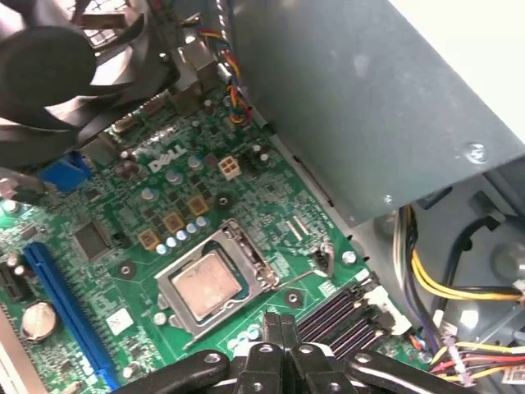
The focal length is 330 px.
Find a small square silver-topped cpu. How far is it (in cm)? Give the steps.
Position in the image: (207, 285)
Edge pixels: (183, 301), (228, 269)
Span in pixels = √((228 - 183)² + (301 - 269)²) = 55 px
True span ≈ 3.3 cm
Distance = focal length × true span / span in pixels = 330 × 3.3 / 55 = 19.8 cm
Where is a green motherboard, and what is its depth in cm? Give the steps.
Position in the image: (110, 270)
Edge pixels: (85, 313), (291, 166)
Span in pixels = √((291 - 85)² + (313 - 166)²) = 253 px
True span ≈ 15.8 cm
Distance = focal length × true span / span in pixels = 330 × 15.8 / 253 = 20.6 cm
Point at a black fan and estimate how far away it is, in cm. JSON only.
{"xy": [50, 61], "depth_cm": 11.9}
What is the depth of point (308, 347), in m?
0.124
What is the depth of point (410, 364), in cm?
19.0
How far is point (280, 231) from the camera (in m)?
0.207
